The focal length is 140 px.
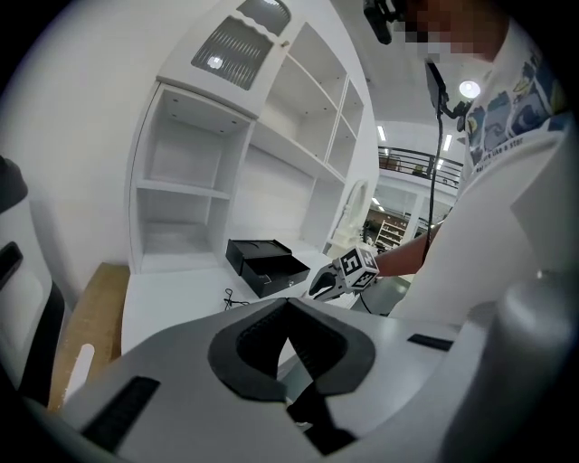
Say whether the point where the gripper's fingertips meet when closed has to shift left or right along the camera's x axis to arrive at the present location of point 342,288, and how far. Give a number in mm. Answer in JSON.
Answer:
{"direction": "right", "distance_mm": 132}

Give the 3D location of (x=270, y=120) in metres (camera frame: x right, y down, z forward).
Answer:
(-0.089, -0.571, 0.576)

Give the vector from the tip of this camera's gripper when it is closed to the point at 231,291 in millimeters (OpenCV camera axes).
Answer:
(-171, 118, 251)

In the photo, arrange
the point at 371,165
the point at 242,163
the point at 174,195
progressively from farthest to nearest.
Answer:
the point at 371,165 > the point at 174,195 > the point at 242,163

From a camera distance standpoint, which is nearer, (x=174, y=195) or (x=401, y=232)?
(x=174, y=195)

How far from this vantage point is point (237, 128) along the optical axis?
1.255 ft

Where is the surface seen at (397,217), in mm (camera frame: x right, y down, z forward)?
(3936, -546, 4098)

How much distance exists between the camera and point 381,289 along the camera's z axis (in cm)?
224.8

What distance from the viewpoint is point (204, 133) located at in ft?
1.366

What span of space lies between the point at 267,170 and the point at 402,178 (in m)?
4.331

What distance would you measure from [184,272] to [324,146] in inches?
31.36

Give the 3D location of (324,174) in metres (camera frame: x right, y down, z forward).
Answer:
(0.217, -0.347, 0.753)

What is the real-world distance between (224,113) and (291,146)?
27.2 cm

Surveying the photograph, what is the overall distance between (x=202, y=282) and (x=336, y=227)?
144.7cm

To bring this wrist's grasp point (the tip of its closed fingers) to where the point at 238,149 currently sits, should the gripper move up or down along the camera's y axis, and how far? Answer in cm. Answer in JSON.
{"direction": "up", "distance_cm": 31.4}

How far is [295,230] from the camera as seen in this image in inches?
40.56

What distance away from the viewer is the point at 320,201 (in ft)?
3.142

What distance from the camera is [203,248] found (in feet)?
1.660

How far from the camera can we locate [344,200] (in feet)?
4.683

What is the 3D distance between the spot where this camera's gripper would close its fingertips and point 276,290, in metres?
0.333

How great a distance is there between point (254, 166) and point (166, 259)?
557 mm

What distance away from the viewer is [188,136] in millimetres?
385

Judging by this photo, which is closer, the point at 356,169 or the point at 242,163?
the point at 242,163

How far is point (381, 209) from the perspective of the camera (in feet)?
14.593

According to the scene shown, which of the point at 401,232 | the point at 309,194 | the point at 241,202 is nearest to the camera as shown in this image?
the point at 241,202

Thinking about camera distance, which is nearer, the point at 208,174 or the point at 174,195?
the point at 174,195

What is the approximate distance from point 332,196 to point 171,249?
3.065 ft
